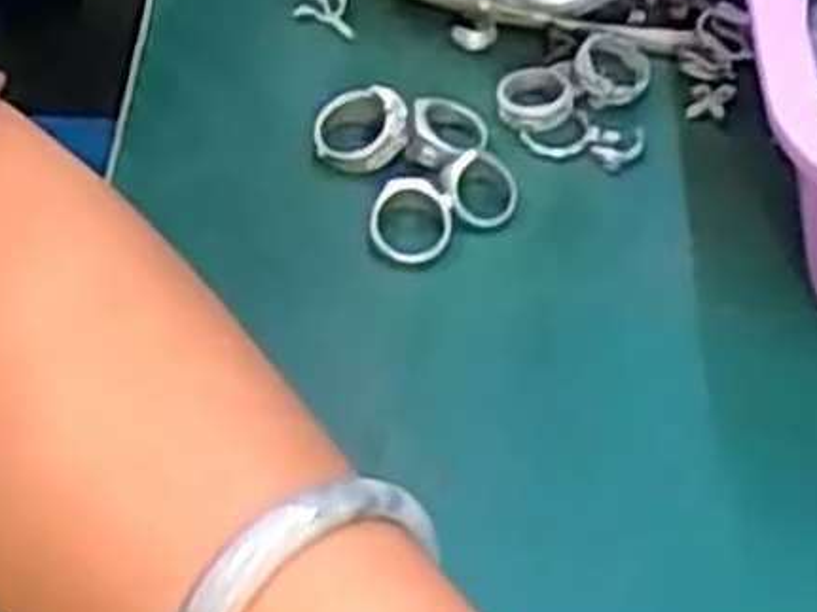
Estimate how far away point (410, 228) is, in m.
0.40
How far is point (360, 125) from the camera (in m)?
0.42
